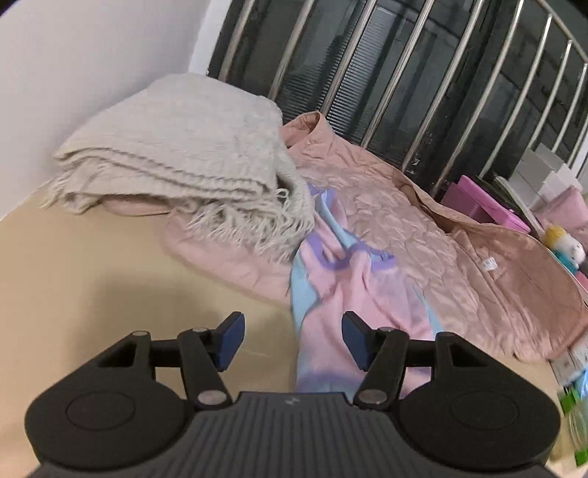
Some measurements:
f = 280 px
Measured from the camera, is the surface at <349, 104> farther than the surface at <234, 113>? Yes or no?
yes
Measured from the camera, is the surface at <137, 180> farther than the surface at <100, 258>? Yes or no?
yes
Measured from the camera, is the surface at <111, 55> farther than the surface at <307, 313>? Yes or no?
yes
In this picture, how far from the camera is the surface at <441, 63>, in mm?
533 millimeters
How far does the surface at <111, 55> sit from the surface at <100, 258>, in mm?
330 millimeters
